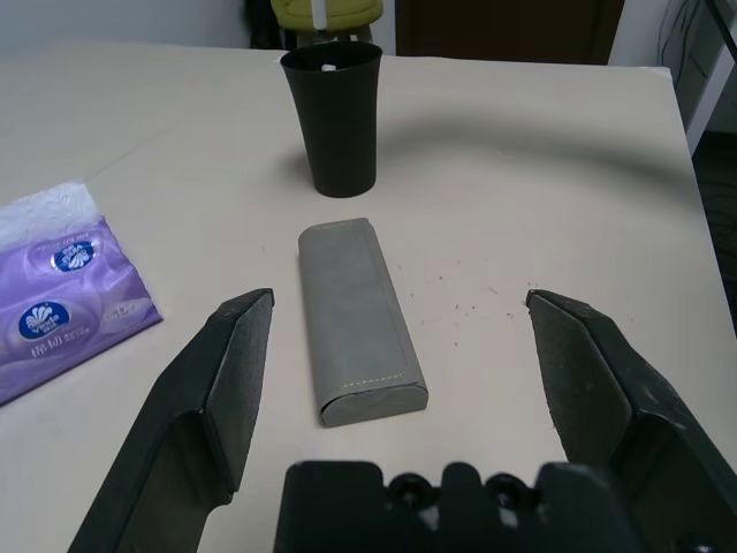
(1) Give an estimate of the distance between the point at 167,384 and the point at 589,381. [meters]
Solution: 0.082 meters
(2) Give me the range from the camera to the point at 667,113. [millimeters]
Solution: 484 millimeters
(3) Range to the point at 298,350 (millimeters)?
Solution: 280 millimeters
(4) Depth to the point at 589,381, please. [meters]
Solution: 0.091 meters
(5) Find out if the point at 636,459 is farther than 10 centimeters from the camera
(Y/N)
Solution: N
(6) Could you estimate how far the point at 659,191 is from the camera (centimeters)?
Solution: 37.7 centimeters
